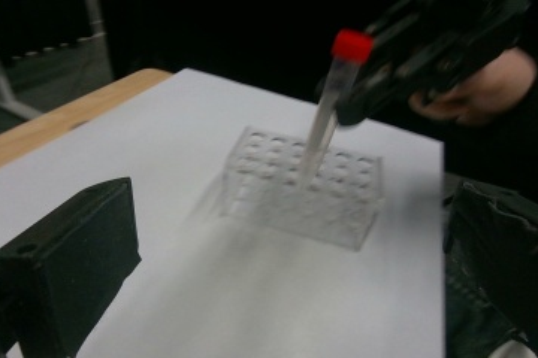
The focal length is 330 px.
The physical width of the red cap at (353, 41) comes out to 21 millimeters.
